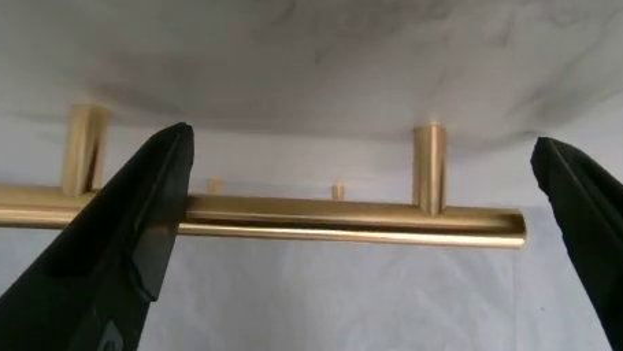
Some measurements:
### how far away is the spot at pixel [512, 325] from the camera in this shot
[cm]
52.0

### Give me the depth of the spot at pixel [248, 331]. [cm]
51.1

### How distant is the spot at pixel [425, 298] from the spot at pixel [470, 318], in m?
0.059

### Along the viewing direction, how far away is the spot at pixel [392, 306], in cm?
51.6

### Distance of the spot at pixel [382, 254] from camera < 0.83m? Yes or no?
Yes.

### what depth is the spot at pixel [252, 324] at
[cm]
51.1

